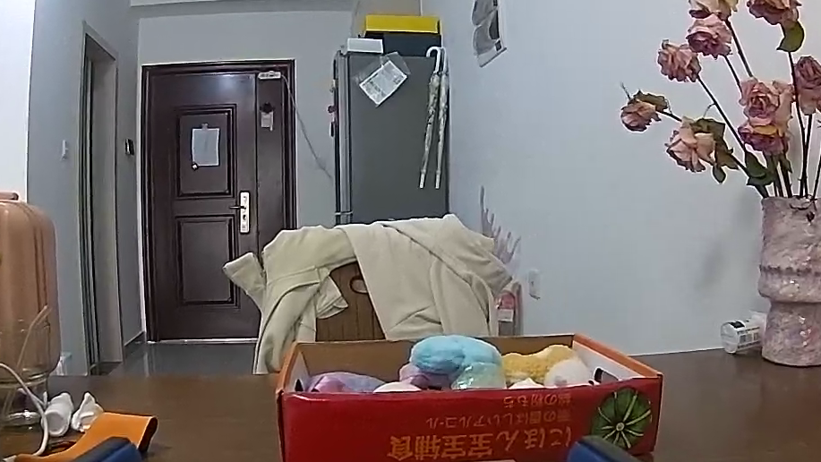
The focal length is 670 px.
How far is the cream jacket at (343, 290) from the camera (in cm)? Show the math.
Actual size ≈ 53.8 cm
Opposite edges: (255, 304), (505, 265)
Size in the image = √((505 - 255)² + (304 - 265)²) = 253 px
Depth = focal length · actual size / size in the image = 670 · 53.8 / 253 = 142.5 cm
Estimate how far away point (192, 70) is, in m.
4.810
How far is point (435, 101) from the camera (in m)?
3.286
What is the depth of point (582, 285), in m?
1.813
